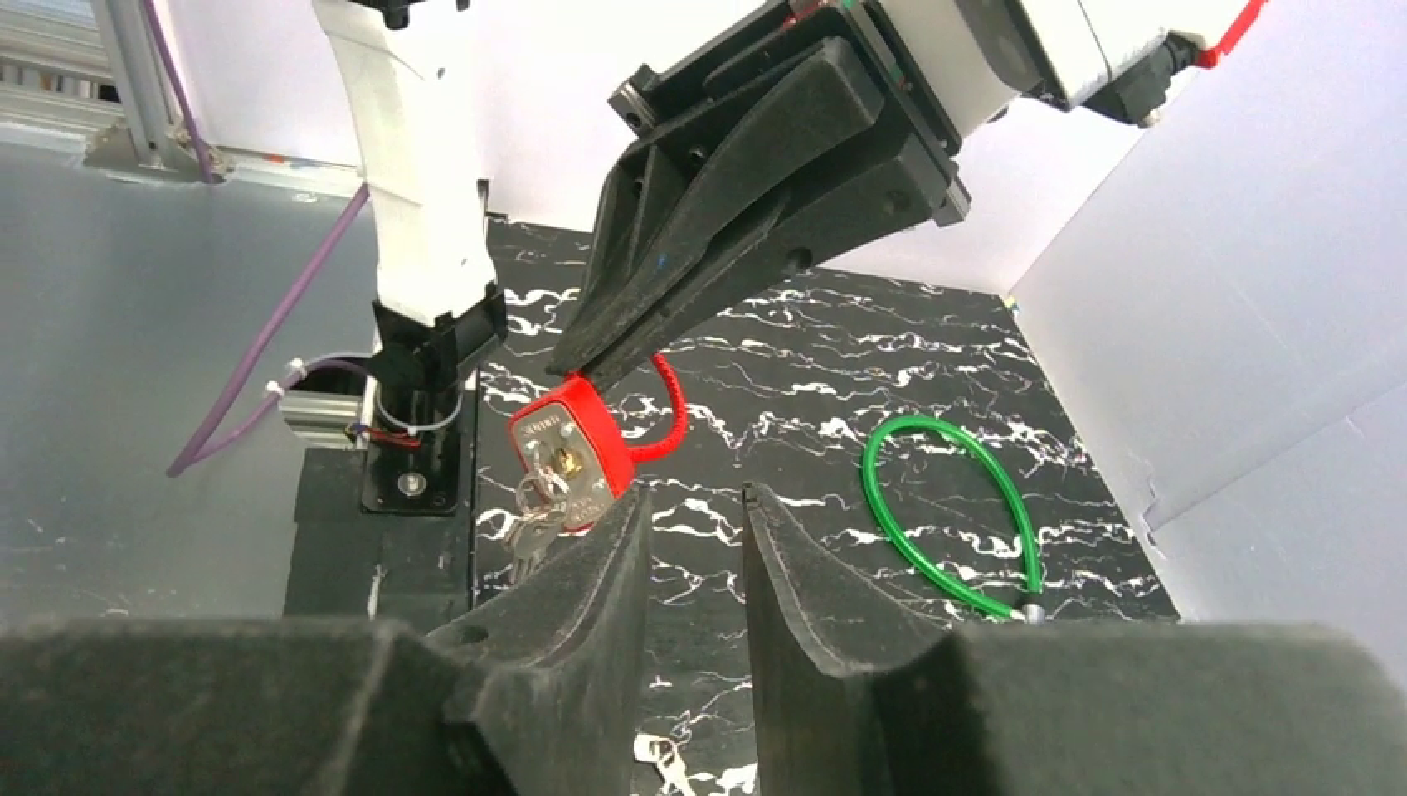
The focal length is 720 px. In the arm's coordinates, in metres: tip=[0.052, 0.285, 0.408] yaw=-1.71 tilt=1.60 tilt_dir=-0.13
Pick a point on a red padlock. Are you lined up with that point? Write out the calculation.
Red padlock: at (564, 431)
Where the gripper would land, going straight down: below the picture
Error right in the picture: about -0.027 m
Error up in the picture: about 0.026 m
Picture right, in the arm's axes = (cos(yaw), sin(yaw)) = (cos(-1.71), sin(-1.71)) = (-0.139, -0.990)
Picture up, in the arm's axes = (-sin(yaw), cos(yaw)) = (0.990, -0.139)
Move = error right * picture right + error up * picture up = -0.027 * (-0.139, -0.990) + 0.026 * (0.990, -0.139) = (0.029, 0.023) m
Goal = tip + move = (0.052, 0.285) + (0.029, 0.023) = (0.081, 0.308) m
Length of the move = sqrt(0.029^2 + 0.023^2) = 0.037 m
Lined up (within 0.02 m)? 0.037 >= 0.02, so no
